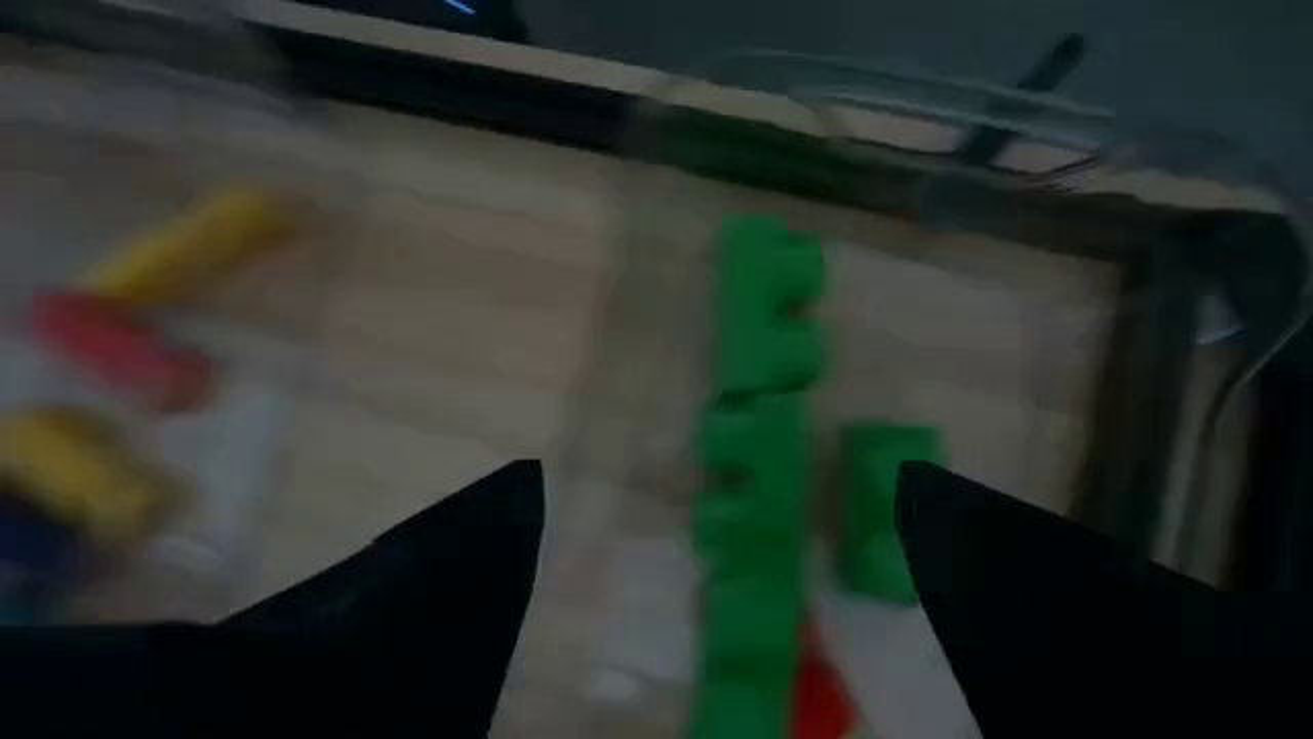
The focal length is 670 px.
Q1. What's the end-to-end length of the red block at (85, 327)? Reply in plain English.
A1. Looks like 82 millimeters.

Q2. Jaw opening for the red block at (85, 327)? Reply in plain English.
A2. I'd put it at 28 millimeters.

